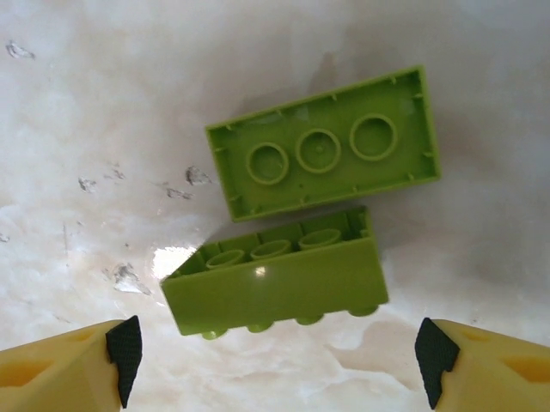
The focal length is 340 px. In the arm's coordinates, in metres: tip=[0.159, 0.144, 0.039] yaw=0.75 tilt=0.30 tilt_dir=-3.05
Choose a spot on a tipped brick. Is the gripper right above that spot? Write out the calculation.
Tipped brick: pixel (275, 279)
Where the gripper would land: (279, 332)
Gap right in the picture ≈ -0.001 m
Gap up in the picture ≈ 0.016 m
Picture right, in the arm's axes = (cos(yaw), sin(yaw)) = (cos(0.75), sin(0.75)) = (0.732, 0.682)
Picture up, in the arm's axes = (-sin(yaw), cos(yaw)) = (-0.682, 0.732)
Move = gap right × picture right + gap up × picture up = -0.001 × (0.732, 0.682) + 0.016 × (-0.682, 0.732) = (-0.012, 0.011) m
Target = tip + move = (0.159, 0.144) + (-0.012, 0.011) = (0.147, 0.155) m
Distance to move = √((-0.012)² + 0.011²) = 0.016 m
Lined up (within 0.02 m)? 0.016 < 0.02, so yes
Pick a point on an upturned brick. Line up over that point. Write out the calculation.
Upturned brick: pixel (326, 144)
Where the gripper would land: (279, 332)
Gap right in the picture ≈ 0.009 m
Gap up in the picture ≈ 0.051 m
Picture right, in the arm's axes = (cos(yaw), sin(yaw)) = (cos(0.75), sin(0.75)) = (0.732, 0.682)
Picture up, in the arm's axes = (-sin(yaw), cos(yaw)) = (-0.682, 0.732)
Move = gap right × picture right + gap up × picture up = 0.009 × (0.732, 0.682) + 0.051 × (-0.682, 0.732) = (-0.028, 0.043) m
Target = tip + move = (0.159, 0.144) + (-0.028, 0.043) = (0.131, 0.187) m
Distance to move = √((-0.028)² + 0.043²) = 0.051 m
Lined up already (within 0.02 m)? 0.051 ≥ 0.02, so no
